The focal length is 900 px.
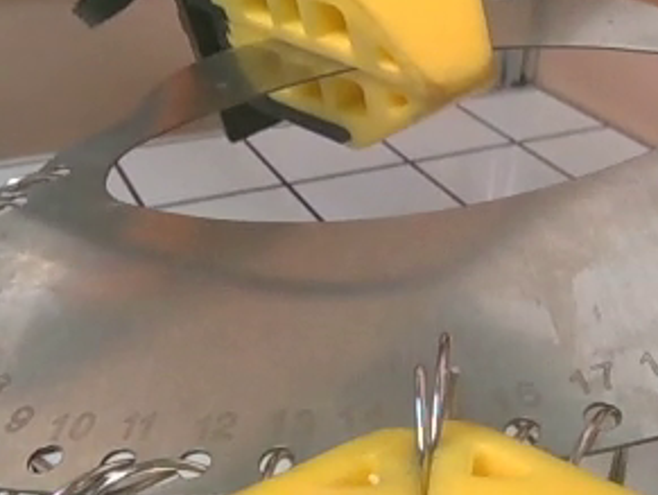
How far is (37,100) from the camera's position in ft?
2.358

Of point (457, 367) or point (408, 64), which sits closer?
point (457, 367)

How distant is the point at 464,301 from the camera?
120mm

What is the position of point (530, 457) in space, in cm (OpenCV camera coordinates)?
(1.8, 1.9, 8.2)

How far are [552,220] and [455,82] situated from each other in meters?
0.047

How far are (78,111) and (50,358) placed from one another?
641 millimetres

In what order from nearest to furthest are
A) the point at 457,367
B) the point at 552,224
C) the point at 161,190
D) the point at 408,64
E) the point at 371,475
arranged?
the point at 371,475, the point at 457,367, the point at 552,224, the point at 408,64, the point at 161,190

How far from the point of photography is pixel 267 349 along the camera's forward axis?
0.121 meters

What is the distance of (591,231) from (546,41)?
80mm

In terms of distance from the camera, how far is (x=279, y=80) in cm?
19.0

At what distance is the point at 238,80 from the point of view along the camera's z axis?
0.195 m

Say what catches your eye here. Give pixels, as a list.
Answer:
- large flat silvery metal keyring (428,276)

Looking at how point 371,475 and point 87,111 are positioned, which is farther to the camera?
point 87,111

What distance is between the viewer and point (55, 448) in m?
0.115

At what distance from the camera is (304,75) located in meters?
0.189

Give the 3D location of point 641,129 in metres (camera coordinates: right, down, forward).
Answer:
(0.272, -0.101, 0.752)

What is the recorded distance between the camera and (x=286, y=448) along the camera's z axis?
10.7cm

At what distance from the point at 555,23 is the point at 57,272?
0.121m
